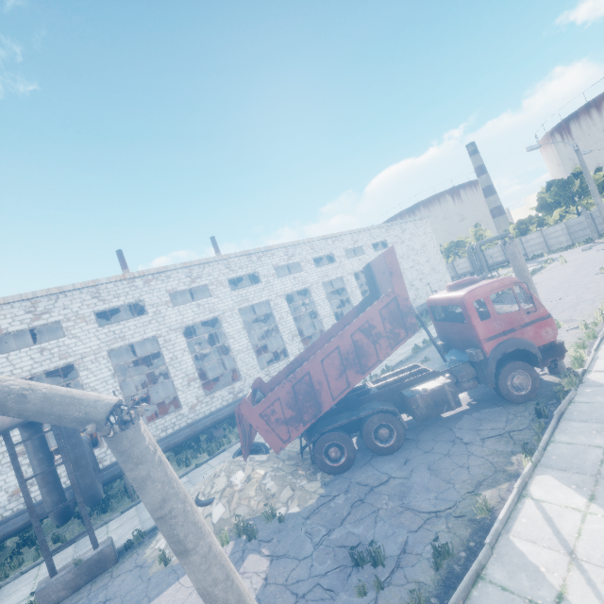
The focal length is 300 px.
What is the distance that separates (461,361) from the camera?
388 inches

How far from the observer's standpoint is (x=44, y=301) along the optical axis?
682 inches

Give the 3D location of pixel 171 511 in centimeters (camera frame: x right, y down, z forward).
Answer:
(-139, 223, 321)

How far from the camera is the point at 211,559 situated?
3305 mm

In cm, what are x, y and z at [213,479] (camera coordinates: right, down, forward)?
(-281, 567, 962)

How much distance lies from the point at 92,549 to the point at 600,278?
29616 mm

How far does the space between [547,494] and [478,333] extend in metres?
4.26

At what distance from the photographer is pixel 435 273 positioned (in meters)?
40.1

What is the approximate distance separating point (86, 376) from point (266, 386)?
496 inches

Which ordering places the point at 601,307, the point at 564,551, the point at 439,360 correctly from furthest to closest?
the point at 601,307 > the point at 439,360 > the point at 564,551

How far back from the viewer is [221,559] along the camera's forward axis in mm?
3389

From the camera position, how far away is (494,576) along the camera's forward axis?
4742mm

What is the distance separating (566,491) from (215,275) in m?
21.9

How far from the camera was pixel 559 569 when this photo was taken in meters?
4.51

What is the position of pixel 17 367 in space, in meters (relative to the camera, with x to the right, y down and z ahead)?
(-15.15, 3.49, 16.08)

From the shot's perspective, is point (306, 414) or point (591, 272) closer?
point (306, 414)

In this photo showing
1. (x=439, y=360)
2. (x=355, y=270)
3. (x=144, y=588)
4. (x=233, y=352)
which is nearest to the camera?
(x=144, y=588)

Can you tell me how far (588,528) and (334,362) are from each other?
5756mm

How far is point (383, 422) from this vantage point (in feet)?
29.5

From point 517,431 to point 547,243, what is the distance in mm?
51716

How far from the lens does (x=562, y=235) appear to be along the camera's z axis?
45.0m

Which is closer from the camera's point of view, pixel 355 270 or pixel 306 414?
pixel 306 414
